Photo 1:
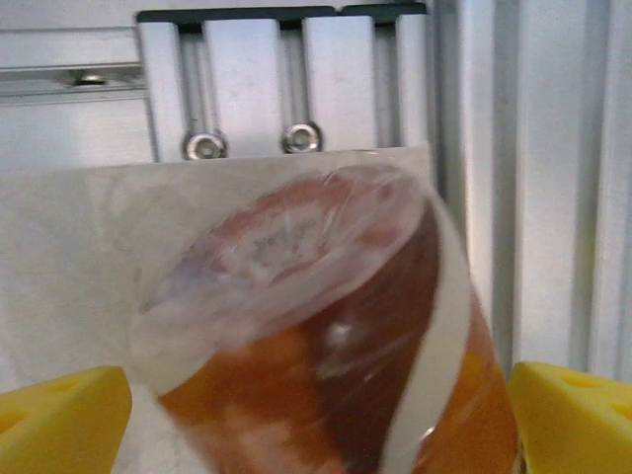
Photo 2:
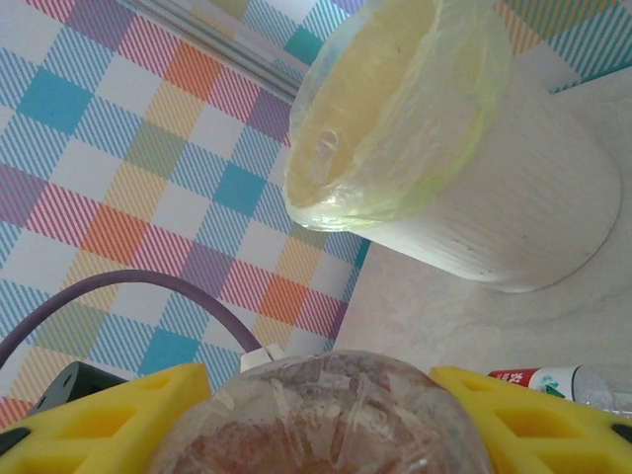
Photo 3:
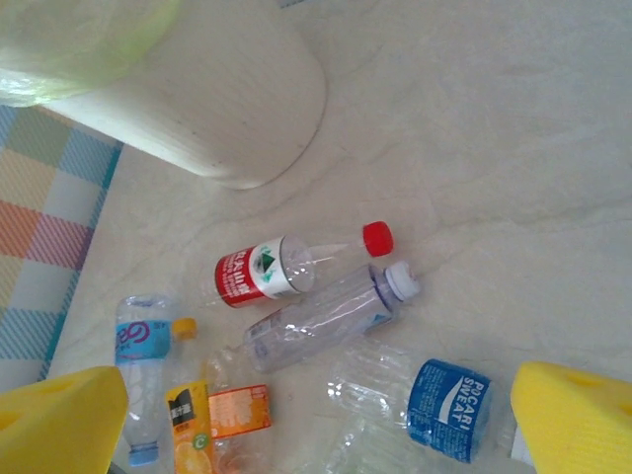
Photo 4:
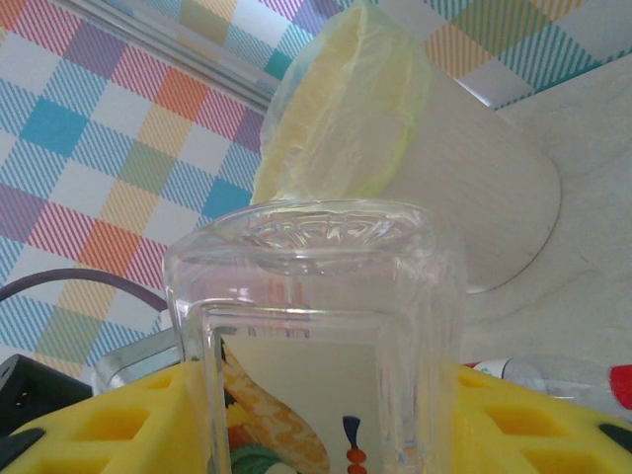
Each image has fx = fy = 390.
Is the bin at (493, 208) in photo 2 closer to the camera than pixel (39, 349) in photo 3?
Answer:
yes
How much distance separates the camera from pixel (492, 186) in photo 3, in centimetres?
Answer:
approximately 35.3 centimetres
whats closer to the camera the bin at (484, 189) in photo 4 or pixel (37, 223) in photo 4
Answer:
the bin at (484, 189) in photo 4
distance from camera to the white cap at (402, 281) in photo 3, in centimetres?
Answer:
approximately 33.2 centimetres
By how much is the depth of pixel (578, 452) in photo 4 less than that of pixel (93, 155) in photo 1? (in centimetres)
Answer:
4.7 centimetres
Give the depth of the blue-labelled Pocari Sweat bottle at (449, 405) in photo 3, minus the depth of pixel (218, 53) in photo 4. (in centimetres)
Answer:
-51.7 centimetres
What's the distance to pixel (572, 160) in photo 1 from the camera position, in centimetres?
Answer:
approximately 12.0 centimetres
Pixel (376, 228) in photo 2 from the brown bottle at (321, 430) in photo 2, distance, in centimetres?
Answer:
approximately 32.1 centimetres
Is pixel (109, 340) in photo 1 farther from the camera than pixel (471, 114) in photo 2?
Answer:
no
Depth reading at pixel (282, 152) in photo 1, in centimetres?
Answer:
approximately 11.9 centimetres
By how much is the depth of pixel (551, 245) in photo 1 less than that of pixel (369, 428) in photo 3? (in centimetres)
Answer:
22.6 centimetres
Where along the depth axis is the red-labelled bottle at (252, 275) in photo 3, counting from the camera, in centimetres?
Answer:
approximately 39.8 centimetres
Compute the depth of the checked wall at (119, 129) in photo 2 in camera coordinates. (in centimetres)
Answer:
approximately 69.7 centimetres
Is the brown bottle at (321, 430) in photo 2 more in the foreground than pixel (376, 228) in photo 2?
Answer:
yes
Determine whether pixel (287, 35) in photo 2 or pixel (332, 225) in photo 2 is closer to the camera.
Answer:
pixel (332, 225) in photo 2
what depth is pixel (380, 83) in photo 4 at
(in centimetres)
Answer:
approximately 32.7 centimetres
